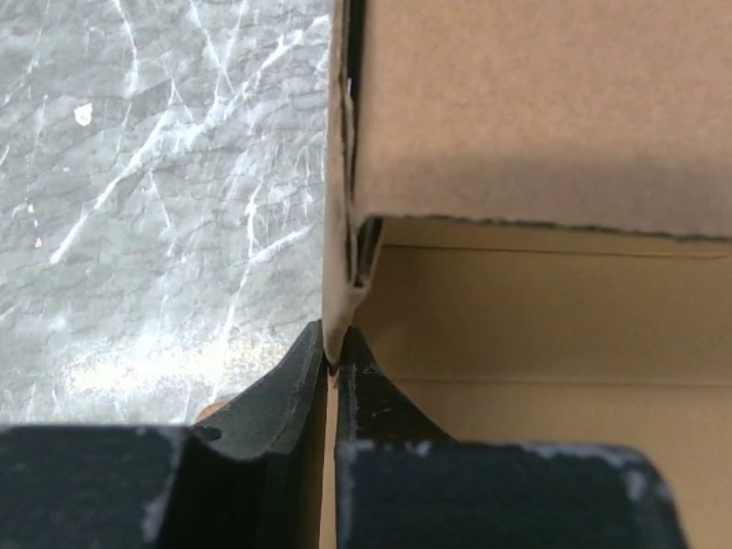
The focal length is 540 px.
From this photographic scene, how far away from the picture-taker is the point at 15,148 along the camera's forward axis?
0.233 meters

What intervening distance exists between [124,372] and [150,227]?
2.45 inches

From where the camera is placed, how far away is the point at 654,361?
9.19 inches

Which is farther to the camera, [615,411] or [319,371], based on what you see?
[615,411]

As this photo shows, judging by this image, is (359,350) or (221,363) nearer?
(359,350)

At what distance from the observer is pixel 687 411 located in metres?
0.230

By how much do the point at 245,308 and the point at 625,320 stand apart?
6.50 inches

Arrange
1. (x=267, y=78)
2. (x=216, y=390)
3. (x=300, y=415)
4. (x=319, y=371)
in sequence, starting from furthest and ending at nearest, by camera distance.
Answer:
(x=267, y=78), (x=216, y=390), (x=319, y=371), (x=300, y=415)

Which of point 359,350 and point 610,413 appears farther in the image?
point 610,413

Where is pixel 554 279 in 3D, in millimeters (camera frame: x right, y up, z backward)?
(83, -2, -237)

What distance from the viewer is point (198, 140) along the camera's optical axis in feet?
0.789

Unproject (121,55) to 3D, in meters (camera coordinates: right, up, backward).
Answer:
(-0.114, 0.102, -0.246)

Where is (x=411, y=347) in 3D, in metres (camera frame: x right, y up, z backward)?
(0.019, -0.031, -0.228)

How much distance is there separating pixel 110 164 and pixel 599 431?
0.792ft

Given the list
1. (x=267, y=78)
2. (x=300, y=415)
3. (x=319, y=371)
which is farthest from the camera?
(x=267, y=78)

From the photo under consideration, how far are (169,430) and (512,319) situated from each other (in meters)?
0.213

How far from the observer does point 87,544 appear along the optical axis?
0.030 metres

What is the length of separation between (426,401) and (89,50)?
0.723 feet

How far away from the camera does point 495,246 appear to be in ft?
0.781

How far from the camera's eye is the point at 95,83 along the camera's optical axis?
0.242 meters

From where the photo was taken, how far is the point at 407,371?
22.7cm

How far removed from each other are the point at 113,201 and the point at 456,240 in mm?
151

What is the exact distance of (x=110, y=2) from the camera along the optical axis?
0.251m
